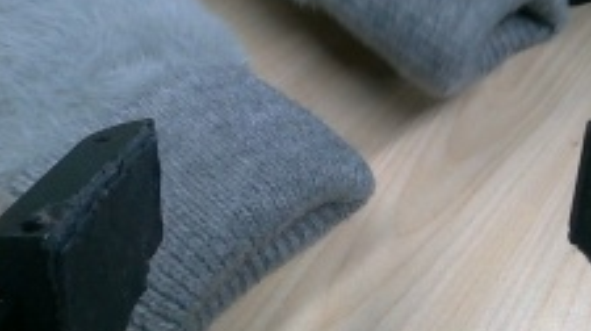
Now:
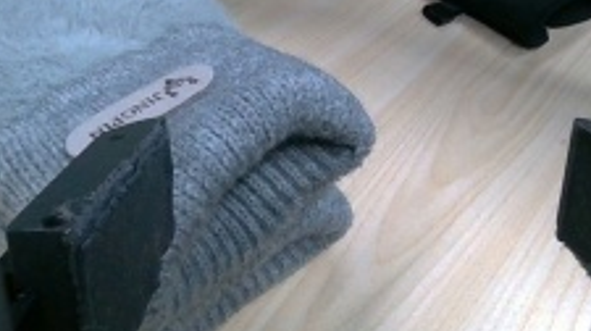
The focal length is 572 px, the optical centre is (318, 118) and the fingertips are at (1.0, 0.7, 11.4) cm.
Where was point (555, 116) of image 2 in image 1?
[568, 94]
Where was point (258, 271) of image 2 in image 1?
[279, 242]
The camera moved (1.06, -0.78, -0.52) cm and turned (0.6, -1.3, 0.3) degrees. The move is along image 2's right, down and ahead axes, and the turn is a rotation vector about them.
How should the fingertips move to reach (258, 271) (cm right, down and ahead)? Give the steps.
In image 1: (279, 242)
Lens distortion: small
With the camera's turn undone = (279, 242) rotated by (-0.6, 1.3, -0.3) degrees = (293, 248)
Shift in x = 293 - 258 = 35 px
Pixels from centre = 293 - 318 = -25 px
Depth = (focal length * move right - pixels from centre * move ahead) / shift = (572 * 1.06 - (-25) * (-0.52)) / 35 = (606.32 - 13) / 35 = 593.32 / 35 = 17.0 cm
Right of the camera = (x - centre x) * depth / focal length = (258 - 318) * 17.0 / 572 = -1.8 cm
Down from the camera = (y - centre y) * depth / focal length = (271 - 118) * 17.0 / 572 = 4.5 cm
Offset = (right, down, depth) - fingertips = (-1.8, 4.5, 17.0) - (1.0, 0.7, 11.4) = (-2.8, 3.8, 5.6) cm
Between the fingers? no
